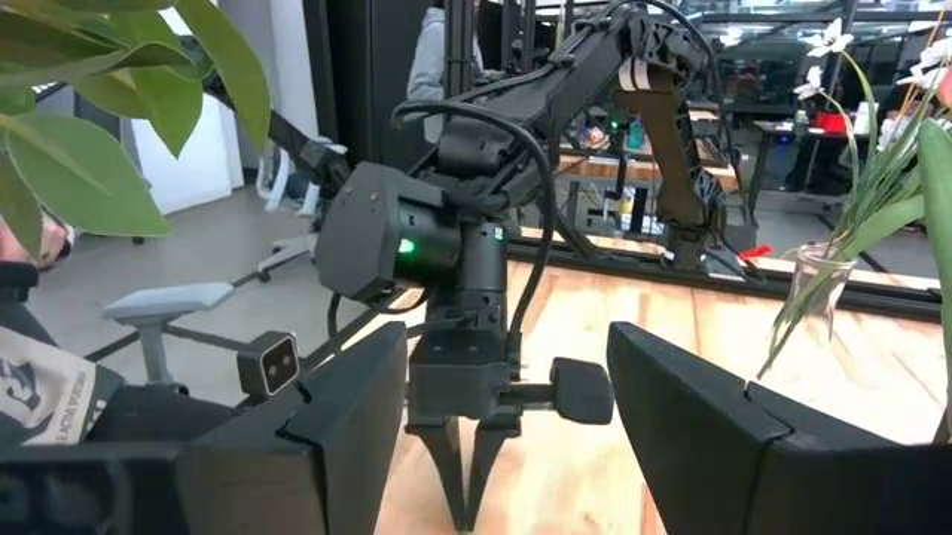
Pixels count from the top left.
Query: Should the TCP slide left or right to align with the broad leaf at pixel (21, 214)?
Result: left
